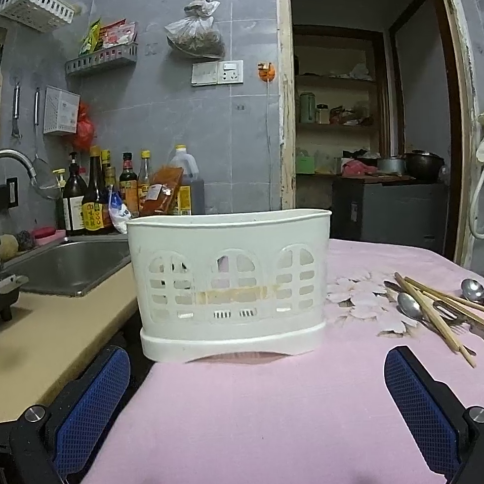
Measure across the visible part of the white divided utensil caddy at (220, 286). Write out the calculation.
Physical size ~ 17.1 cm
Edge pixels: (137, 290), (325, 281)
Size in the image = sqrt((325 - 137)**2 + (290 - 281)**2) = 188 px
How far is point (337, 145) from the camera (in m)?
2.111
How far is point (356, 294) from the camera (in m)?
0.397
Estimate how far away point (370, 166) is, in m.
1.910
